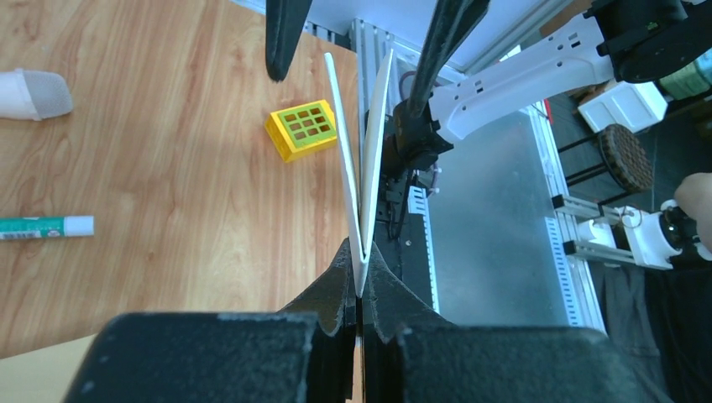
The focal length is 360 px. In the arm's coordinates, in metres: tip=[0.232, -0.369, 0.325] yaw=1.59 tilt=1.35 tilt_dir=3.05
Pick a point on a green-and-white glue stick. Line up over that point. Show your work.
Green-and-white glue stick: at (33, 227)
Where the gripper would land: (229, 325)
Offset right in the image: about -0.190 m
Offset up in the image: about 0.071 m
Image right, in the arm's axes = (cos(yaw), sin(yaw)) = (cos(1.59), sin(1.59)) = (-0.019, 1.000)
Image up, in the arm's axes = (-sin(yaw), cos(yaw)) = (-1.000, -0.019)
Move = offset right * image right + offset up * image up = -0.190 * (-0.019, 1.000) + 0.071 * (-1.000, -0.019) = (-0.067, -0.191) m
Target = tip + move = (0.232, -0.369) + (-0.067, -0.191) = (0.165, -0.560) m
Distance to move = sqrt((-0.067)^2 + (-0.191)^2) = 0.202 m
Lined up already (within 0.02 m)? 0.202 >= 0.02, so no
